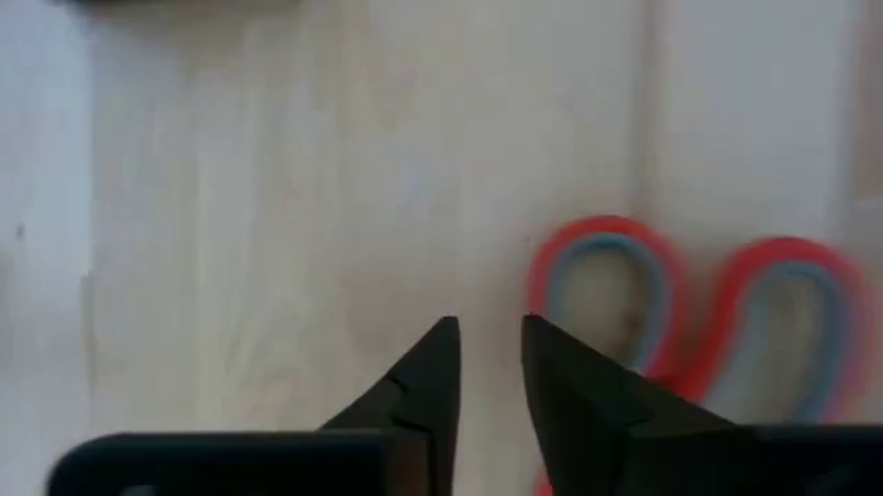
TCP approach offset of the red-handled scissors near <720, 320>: 1.1 cm.
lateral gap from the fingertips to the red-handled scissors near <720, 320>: Right 6.5 cm.
